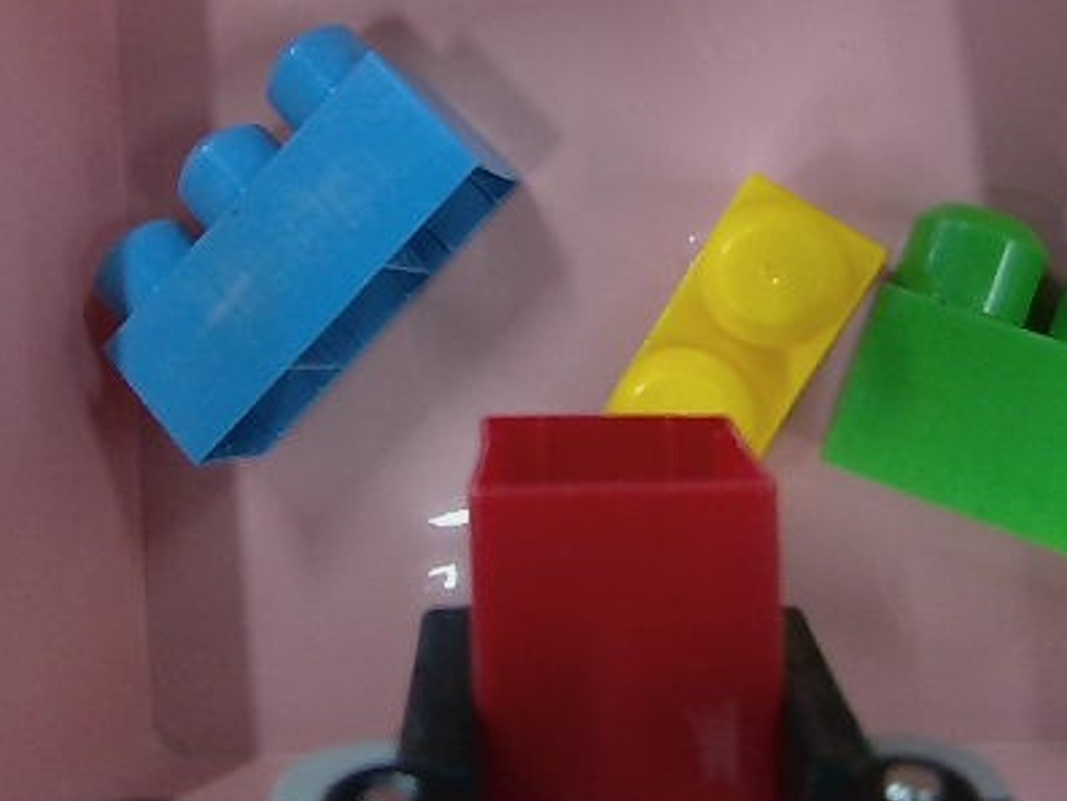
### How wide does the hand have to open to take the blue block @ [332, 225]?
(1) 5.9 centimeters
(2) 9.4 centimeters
(1) 5.9 centimeters

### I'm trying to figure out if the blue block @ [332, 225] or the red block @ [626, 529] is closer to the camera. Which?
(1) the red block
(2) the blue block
(1) the red block

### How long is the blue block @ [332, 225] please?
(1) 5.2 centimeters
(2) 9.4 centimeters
(2) 9.4 centimeters

